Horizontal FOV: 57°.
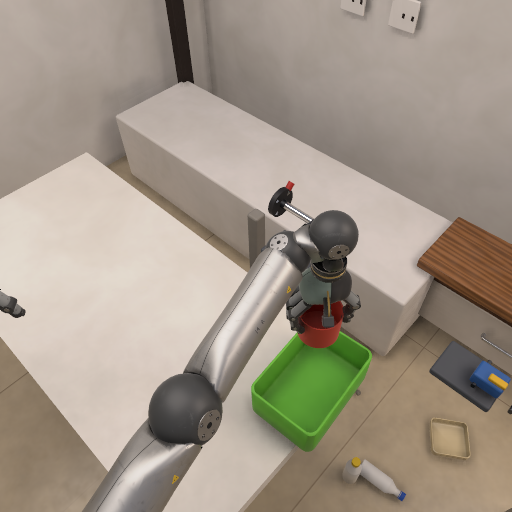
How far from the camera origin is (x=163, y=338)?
1276mm

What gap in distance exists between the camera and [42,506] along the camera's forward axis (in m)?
1.725

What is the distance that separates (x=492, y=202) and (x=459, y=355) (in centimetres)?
136.7

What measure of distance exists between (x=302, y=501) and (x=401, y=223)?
1.176m

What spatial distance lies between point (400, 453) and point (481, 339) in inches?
21.64

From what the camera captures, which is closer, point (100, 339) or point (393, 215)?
point (100, 339)

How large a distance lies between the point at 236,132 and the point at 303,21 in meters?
0.658

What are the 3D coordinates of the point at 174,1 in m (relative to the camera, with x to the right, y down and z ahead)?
(-0.427, -1.333, 2.462)

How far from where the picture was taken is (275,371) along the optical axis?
1.150 m

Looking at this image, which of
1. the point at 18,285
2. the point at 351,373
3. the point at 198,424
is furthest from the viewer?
the point at 18,285

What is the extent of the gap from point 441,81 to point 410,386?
1.339 meters

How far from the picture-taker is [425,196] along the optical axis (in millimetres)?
2515

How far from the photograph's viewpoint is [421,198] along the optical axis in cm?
254.2

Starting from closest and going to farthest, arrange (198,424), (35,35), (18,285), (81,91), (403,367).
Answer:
(198,424) → (18,285) → (403,367) → (35,35) → (81,91)

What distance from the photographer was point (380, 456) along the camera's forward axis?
1.815 metres

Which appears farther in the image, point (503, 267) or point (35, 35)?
point (35, 35)

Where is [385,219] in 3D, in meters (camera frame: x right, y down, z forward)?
(0.564, -0.159, 2.046)

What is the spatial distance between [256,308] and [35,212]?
121.2 centimetres

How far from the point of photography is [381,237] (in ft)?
6.493

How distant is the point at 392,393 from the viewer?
1977 millimetres

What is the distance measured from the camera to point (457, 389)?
3.603 ft

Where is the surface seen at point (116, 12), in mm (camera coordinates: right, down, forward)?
(-737, -1286, 2484)

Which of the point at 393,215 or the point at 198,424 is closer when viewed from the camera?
the point at 198,424
